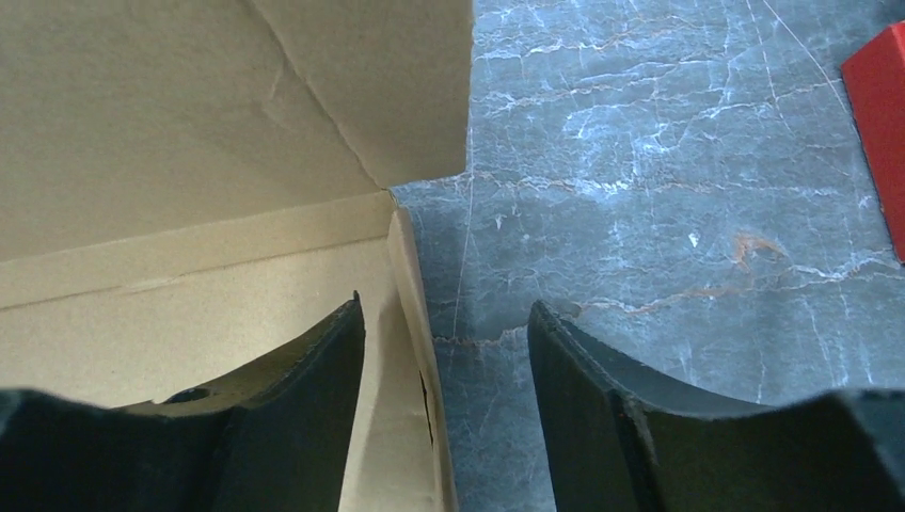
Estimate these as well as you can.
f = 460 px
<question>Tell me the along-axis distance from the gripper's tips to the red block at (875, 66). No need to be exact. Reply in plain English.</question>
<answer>The approach depth from the fingertips to the red block at (875, 66) is about 8 cm.</answer>
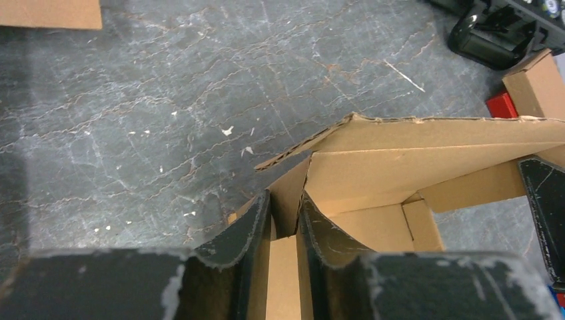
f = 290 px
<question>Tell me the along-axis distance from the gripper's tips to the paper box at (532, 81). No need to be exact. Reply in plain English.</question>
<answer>The approach depth from the fingertips to the paper box at (532, 81) is about 23 cm.</answer>
